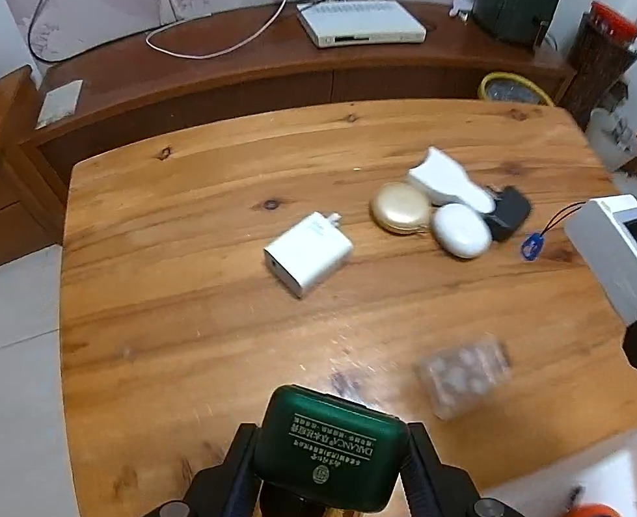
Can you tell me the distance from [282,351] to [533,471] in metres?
0.229

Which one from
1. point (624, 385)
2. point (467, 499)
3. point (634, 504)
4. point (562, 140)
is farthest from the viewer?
point (562, 140)

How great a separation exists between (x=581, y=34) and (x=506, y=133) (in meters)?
1.170

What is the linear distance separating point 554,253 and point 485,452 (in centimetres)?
21.5

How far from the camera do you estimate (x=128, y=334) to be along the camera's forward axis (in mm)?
299

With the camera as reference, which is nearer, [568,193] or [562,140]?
[568,193]

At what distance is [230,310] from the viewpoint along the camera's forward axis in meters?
0.313

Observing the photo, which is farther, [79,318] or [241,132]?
[241,132]

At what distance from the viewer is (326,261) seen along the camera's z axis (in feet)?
1.011

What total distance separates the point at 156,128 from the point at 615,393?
1.143 metres

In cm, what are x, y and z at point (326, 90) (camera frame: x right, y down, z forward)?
(2.1, -47.9, 106.6)

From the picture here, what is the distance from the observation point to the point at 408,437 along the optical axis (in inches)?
3.61

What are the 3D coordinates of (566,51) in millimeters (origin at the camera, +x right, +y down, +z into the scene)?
(951, -883, 1216)

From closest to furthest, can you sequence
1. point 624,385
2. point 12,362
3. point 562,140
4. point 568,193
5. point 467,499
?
point 467,499, point 624,385, point 568,193, point 562,140, point 12,362

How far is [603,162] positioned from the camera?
131.4 centimetres

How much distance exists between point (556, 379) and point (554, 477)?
8.6cm

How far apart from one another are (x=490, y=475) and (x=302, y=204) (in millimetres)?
282

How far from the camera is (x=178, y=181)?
1.232 feet

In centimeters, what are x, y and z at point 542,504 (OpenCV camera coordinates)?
(18.3, 19.0, 24.0)

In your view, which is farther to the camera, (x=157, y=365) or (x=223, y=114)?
(x=223, y=114)

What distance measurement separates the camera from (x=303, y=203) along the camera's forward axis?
366 mm

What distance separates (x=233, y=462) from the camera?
0.087 m

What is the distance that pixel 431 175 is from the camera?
0.363 meters
